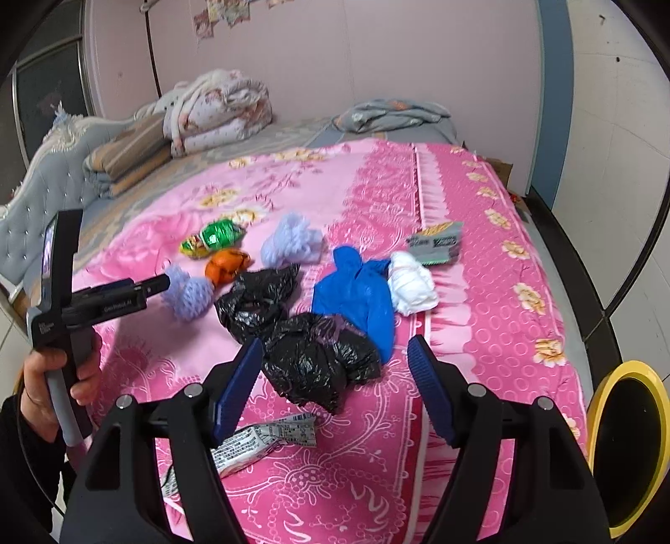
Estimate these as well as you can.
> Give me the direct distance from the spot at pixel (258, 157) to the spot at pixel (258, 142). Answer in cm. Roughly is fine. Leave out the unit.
55
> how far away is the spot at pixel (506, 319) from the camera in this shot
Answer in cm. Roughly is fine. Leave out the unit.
22
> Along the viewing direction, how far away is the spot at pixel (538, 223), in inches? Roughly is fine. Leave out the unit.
48
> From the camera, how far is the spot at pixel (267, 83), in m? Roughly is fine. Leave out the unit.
1.41
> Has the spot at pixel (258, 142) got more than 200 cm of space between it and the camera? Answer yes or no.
no
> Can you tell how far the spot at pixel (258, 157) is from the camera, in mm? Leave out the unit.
737
